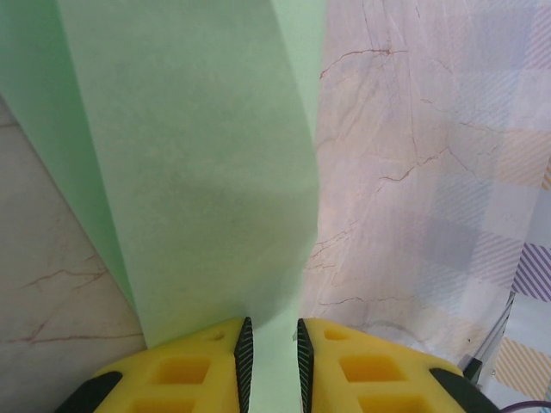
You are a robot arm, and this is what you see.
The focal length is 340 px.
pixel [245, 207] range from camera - 3.3in
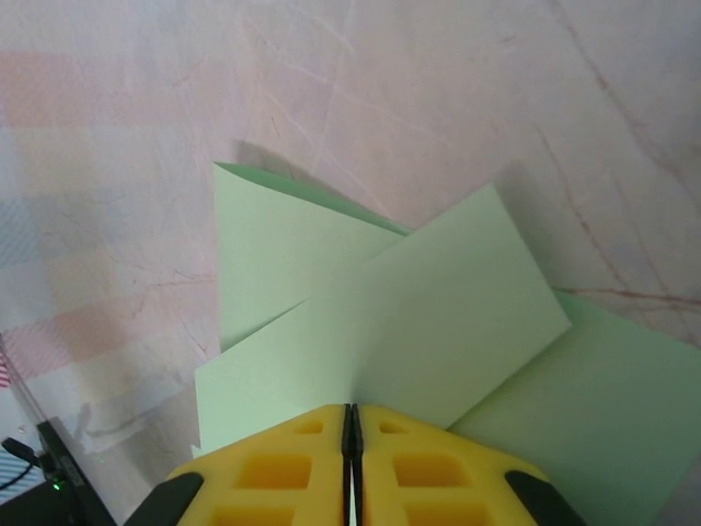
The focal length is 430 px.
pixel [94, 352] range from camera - 9.4in
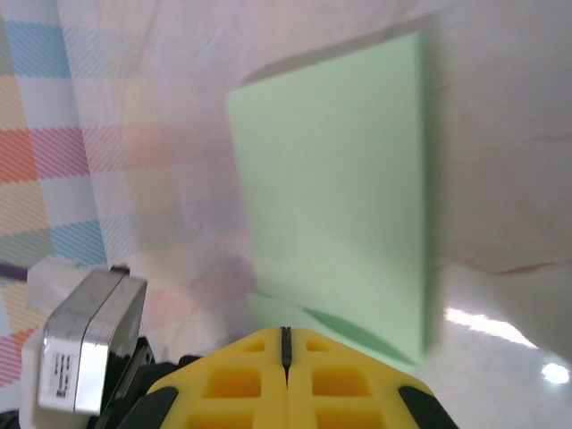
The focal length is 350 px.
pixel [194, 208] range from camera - 9.7in
